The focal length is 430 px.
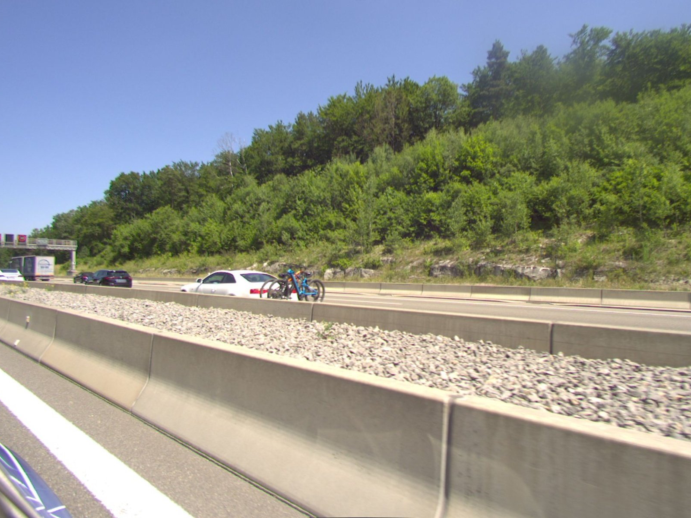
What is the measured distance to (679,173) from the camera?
84.4 ft

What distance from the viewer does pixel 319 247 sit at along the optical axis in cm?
4709

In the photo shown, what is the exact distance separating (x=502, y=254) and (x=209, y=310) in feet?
88.6

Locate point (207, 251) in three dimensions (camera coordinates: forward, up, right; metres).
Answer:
(64.69, 1.19, -20.30)

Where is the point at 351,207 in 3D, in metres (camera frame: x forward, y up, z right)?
(48.71, 5.68, 0.67)

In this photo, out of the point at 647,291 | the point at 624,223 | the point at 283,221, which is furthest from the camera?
the point at 283,221

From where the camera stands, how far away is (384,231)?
142 feet

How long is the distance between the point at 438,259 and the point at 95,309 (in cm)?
2829

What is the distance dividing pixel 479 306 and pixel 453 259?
45.0 ft

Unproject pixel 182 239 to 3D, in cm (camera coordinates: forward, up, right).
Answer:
(6967, 303, -2583)

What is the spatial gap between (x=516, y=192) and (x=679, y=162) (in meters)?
10.9

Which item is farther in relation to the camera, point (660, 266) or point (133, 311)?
point (660, 266)

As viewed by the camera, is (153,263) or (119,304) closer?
(119,304)

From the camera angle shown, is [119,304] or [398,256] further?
[398,256]

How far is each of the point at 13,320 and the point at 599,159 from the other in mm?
37552

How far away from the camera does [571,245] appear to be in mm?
28152

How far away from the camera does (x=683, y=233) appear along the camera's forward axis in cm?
2564

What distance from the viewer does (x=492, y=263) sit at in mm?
30574

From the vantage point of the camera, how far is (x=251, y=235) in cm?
5844

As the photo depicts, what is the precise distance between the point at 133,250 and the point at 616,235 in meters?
78.4

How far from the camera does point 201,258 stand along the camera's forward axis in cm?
6450

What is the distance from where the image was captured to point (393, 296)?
33.1 ft

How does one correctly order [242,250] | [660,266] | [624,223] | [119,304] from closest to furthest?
1. [119,304]
2. [660,266]
3. [624,223]
4. [242,250]
